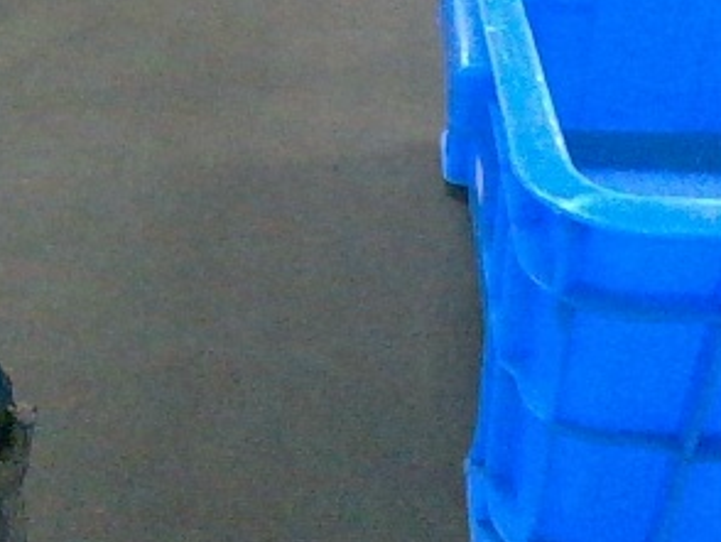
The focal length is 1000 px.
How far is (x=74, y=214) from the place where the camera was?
19.98 inches

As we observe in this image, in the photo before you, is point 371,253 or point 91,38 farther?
point 91,38

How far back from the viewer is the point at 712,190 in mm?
508

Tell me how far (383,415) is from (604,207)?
19.4 centimetres

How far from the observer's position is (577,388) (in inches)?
10.35

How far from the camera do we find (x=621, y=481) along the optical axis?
0.284m

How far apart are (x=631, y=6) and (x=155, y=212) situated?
0.270m

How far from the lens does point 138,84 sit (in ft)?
2.077

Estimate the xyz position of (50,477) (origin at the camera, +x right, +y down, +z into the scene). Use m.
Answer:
(-0.115, 0.076, 0.373)

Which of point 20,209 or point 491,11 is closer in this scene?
point 491,11

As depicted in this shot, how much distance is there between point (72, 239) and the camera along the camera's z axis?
0.491 m

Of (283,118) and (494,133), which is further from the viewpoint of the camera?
(283,118)

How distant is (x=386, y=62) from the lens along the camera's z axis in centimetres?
66.3

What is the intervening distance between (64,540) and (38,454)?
43 millimetres

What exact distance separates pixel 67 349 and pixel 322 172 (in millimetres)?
179

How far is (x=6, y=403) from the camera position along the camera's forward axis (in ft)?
0.320

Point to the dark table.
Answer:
(163, 182)

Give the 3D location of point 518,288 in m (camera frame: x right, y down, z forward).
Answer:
(0.042, 0.004, 0.266)
